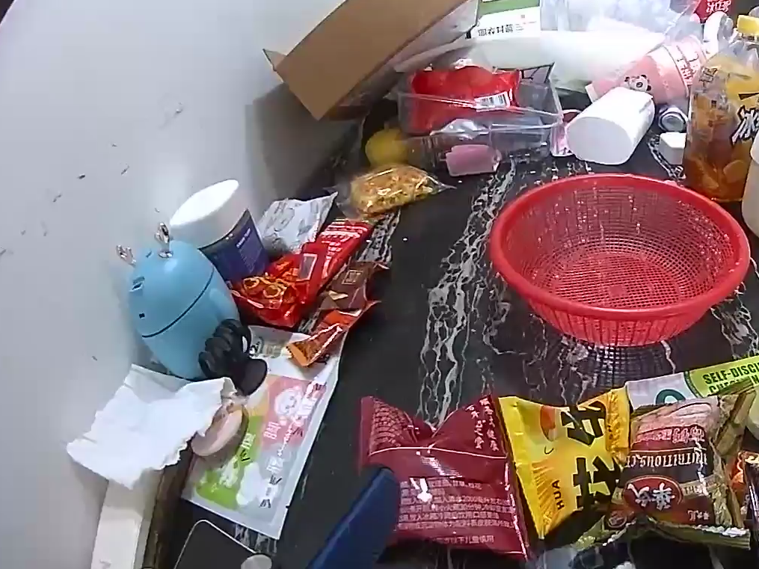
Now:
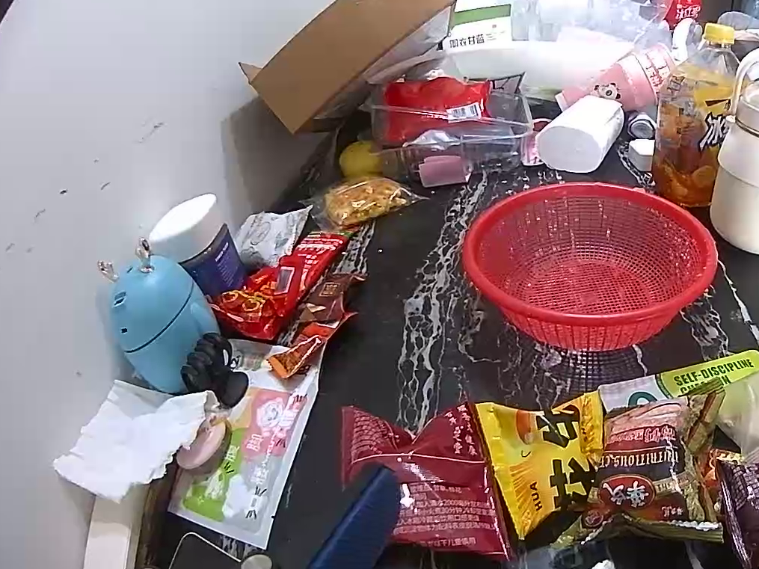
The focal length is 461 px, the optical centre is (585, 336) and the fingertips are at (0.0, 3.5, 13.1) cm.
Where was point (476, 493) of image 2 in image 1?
[496, 490]
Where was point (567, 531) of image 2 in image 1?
[589, 532]
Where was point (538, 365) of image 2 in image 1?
[564, 359]
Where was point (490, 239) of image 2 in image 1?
[517, 229]
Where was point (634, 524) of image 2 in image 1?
[658, 527]
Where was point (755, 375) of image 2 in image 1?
out of view
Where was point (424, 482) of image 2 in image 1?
[442, 477]
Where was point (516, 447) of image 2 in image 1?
[539, 443]
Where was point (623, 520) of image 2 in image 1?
[646, 522]
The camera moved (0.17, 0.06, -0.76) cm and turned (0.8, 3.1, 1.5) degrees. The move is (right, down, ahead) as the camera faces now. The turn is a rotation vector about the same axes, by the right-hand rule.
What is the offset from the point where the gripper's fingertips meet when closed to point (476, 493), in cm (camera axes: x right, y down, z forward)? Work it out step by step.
In image 1: (496, 490)
Lens distortion: small
Corrected for the turn = (496, 490) rotated by (-0.8, -3.1, -1.5) degrees = (474, 502)
Disparity in y = 502 - 493 = 9 px, too small to triangulate
Depth by eye ≈ 21.3 cm
Right of the camera ≈ -5.4 cm
Down from the camera ≈ 7.7 cm
Offset = (right, down, depth) - fingertips = (-5.4, 7.7, 21.3) - (0.0, 3.5, 13.1) = (-5.4, 4.2, 8.2) cm
Between the fingers? no
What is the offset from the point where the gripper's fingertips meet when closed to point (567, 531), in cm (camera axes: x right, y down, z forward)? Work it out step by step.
In image 1: (589, 532)
Lens distortion: small
Corrected for the turn = (589, 532) rotated by (-0.8, -3.1, -1.5) degrees = (569, 540)
Disparity in y = 540 - 531 = 9 px, too small to triangulate
Depth by eye ≈ 21.4 cm
Right of the camera ≈ -0.9 cm
Down from the camera ≈ 9.7 cm
Offset = (right, down, depth) - fingertips = (-0.9, 9.7, 21.4) - (0.0, 3.5, 13.1) = (-0.9, 6.2, 8.3) cm
Between the fingers? no
